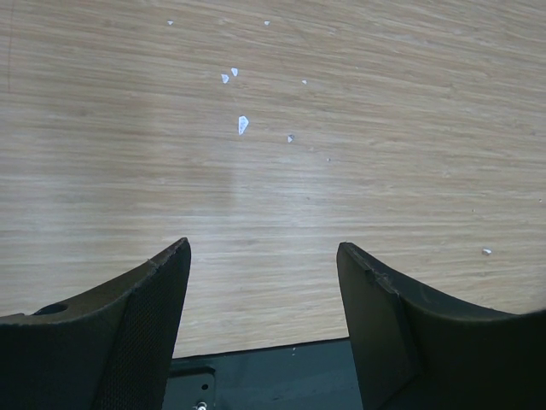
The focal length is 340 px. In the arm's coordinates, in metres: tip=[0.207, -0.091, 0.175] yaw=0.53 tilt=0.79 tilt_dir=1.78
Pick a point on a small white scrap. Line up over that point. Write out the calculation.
Small white scrap: at (243, 121)
Where the gripper would land: (213, 203)
Gap right in the picture ≈ 0.029 m
Gap up in the picture ≈ 0.073 m
Picture right, in the arm's axes = (cos(yaw), sin(yaw)) = (cos(0.53), sin(0.53)) = (0.863, 0.506)
Picture up, in the arm's axes = (-sin(yaw), cos(yaw)) = (-0.506, 0.863)
Move = gap right × picture right + gap up × picture up = 0.029 × (0.863, 0.506) + 0.073 × (-0.506, 0.863) = (-0.012, 0.078) m
New position = tip + move = (0.207, -0.091) + (-0.012, 0.078) = (0.195, -0.013) m
Distance to move = √((-0.012)² + 0.078²) = 0.079 m
Lined up to begin with (within 0.02 m)? 0.079 ≥ 0.02, so no
